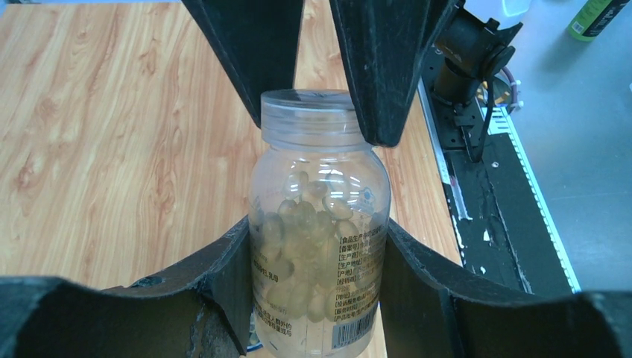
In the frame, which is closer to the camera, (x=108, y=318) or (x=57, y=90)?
(x=108, y=318)

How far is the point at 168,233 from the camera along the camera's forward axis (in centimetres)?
39.2

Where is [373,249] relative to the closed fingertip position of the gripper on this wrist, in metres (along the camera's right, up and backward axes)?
(0.018, -0.004, 0.045)

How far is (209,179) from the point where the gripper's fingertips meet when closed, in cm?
31.5

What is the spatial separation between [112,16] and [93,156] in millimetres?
298

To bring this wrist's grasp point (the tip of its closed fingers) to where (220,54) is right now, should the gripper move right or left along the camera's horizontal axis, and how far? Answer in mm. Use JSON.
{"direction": "left", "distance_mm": 30}

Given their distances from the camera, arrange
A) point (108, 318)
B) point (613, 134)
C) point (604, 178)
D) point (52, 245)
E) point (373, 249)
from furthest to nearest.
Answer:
point (613, 134)
point (604, 178)
point (52, 245)
point (373, 249)
point (108, 318)

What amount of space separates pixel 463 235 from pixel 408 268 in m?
0.347

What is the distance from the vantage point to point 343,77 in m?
0.516

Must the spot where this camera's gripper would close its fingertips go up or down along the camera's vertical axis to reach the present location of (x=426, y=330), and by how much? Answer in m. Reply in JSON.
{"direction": "down", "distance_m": 0.018}

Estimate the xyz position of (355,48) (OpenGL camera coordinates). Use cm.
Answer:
(0.8, 3.1, -7.3)

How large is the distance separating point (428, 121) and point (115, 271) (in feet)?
1.490

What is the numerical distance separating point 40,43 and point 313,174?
2.245ft

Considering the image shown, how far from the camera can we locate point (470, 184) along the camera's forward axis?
43.1cm

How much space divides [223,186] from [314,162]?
353 millimetres

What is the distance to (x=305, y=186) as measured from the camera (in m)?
0.095

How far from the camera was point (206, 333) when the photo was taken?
72 mm

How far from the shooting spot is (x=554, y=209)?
16.42 inches

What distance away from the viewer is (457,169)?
442 millimetres

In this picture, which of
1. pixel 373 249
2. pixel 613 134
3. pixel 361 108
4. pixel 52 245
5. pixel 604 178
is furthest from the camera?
pixel 613 134

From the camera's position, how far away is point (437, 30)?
0.089m

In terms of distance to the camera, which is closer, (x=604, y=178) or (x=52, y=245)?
(x=52, y=245)

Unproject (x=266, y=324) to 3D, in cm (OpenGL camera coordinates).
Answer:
(-1.9, -5.0, -11.2)

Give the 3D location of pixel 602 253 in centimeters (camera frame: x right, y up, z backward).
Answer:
(34.5, -8.8, -39.1)

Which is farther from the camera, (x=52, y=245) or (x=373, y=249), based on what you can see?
(x=52, y=245)

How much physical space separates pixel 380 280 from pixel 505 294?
5.8 cm

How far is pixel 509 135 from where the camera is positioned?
18.47 inches
